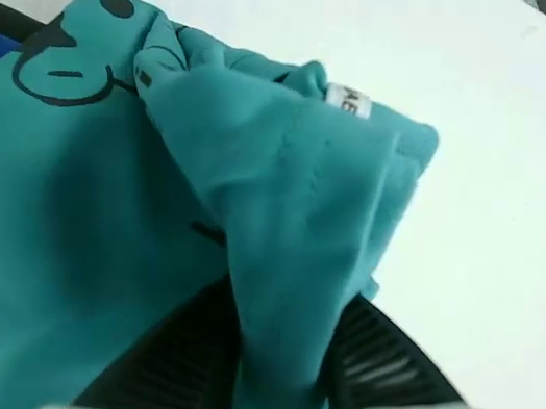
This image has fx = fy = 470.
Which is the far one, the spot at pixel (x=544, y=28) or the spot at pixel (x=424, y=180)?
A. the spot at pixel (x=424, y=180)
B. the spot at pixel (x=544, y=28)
B.

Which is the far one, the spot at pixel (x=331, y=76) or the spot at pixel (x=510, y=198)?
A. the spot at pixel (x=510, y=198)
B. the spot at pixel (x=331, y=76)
A.

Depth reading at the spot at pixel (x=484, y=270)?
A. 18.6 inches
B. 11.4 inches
B.

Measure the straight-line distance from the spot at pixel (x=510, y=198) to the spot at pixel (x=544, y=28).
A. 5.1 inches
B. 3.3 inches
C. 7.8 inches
A.

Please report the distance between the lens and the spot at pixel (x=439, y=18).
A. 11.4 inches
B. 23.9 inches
A.

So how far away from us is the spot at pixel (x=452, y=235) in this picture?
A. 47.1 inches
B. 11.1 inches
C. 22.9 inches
B.

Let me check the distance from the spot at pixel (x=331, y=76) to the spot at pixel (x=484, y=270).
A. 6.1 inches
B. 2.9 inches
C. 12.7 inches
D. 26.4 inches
A.

